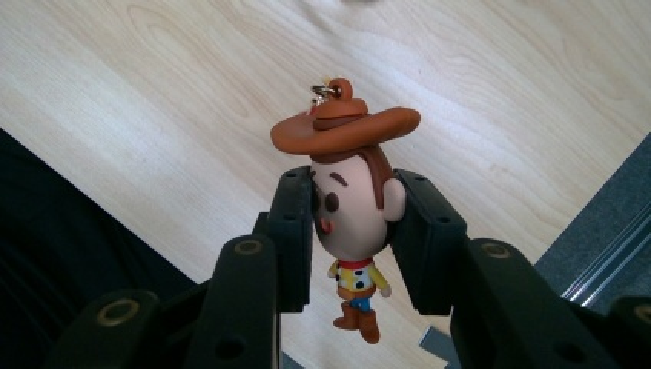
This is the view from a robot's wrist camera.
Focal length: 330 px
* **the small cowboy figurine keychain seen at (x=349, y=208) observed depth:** 10 cm
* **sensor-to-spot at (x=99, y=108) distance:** 27 cm
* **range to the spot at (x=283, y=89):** 27 cm
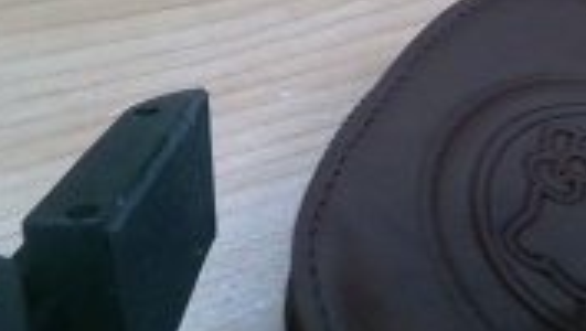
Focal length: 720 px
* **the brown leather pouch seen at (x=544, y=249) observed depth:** 11 cm
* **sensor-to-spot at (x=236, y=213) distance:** 14 cm
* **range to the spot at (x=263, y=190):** 15 cm
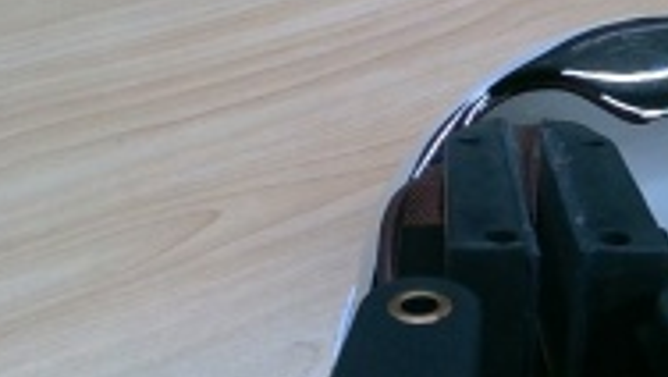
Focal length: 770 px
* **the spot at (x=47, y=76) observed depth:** 34 cm
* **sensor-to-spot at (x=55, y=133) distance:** 32 cm
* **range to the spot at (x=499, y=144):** 10 cm
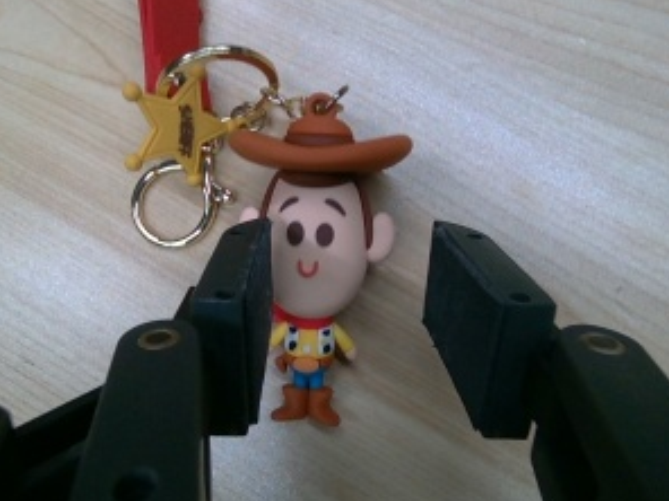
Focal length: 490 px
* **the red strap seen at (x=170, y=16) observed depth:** 12 cm
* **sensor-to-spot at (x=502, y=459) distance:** 12 cm
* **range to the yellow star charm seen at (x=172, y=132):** 11 cm
